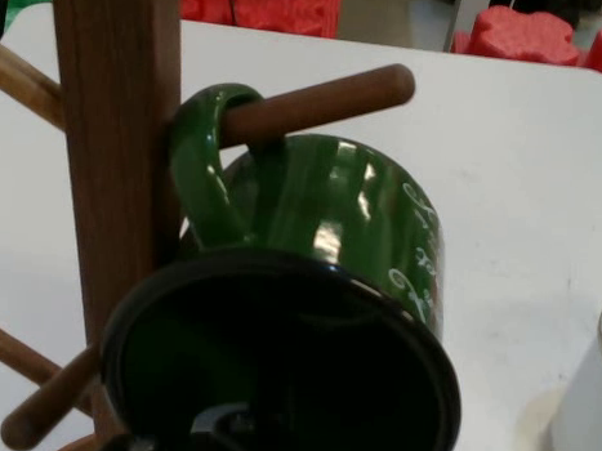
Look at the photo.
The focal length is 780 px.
1. For the log: distance between the spot at (x=468, y=419) and the spot at (x=0, y=19), in cm? No need to be exact.
64 cm.
2. Going by depth from the camera, is the spot at (x=373, y=27) the nearer one relative to the spot at (x=178, y=345)?
No.
3. Does the photo show a wooden post?
Yes.
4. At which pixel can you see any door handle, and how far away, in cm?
Not in frame.
5. What is the true 3D distance from the green mug at (x=333, y=242) to the spot at (x=429, y=14), in cm? No need to be exact.
200 cm.
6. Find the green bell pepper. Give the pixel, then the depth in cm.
Not in the image.
